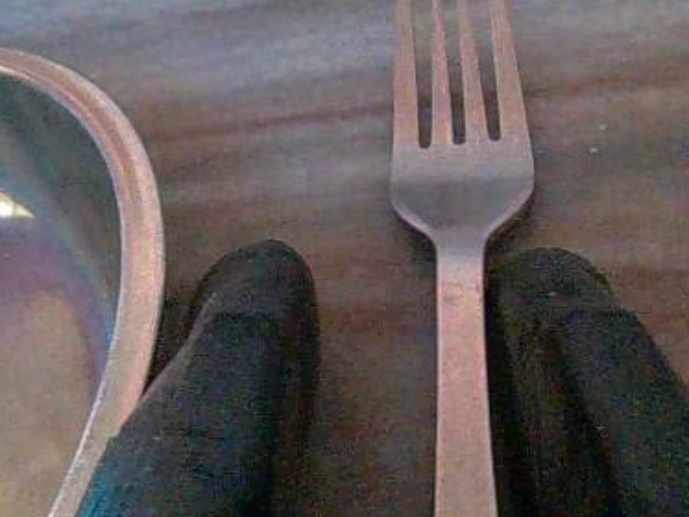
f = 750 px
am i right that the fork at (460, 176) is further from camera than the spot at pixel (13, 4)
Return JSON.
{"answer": false}
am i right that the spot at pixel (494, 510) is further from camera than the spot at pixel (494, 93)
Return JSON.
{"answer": false}
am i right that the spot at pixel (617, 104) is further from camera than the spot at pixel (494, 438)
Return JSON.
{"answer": true}
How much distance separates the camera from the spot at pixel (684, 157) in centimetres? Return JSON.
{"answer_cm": 11.1}
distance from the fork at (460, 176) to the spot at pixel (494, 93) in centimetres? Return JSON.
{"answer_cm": 2.1}
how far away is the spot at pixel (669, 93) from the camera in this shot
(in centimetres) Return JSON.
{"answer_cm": 11.9}
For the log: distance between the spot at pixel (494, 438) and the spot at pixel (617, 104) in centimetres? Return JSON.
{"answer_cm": 6.0}
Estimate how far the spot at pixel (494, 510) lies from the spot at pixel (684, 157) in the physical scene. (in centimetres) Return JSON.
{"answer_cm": 6.2}
